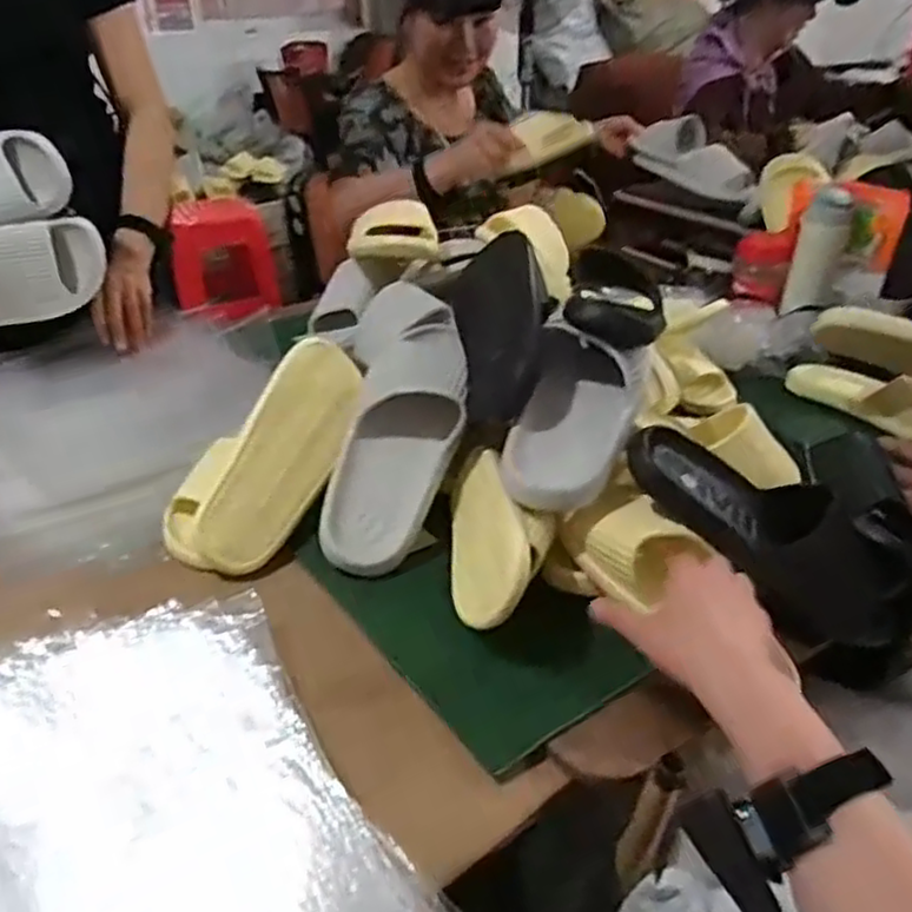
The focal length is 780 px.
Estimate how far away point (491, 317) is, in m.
0.746
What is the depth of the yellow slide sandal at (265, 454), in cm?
78.1
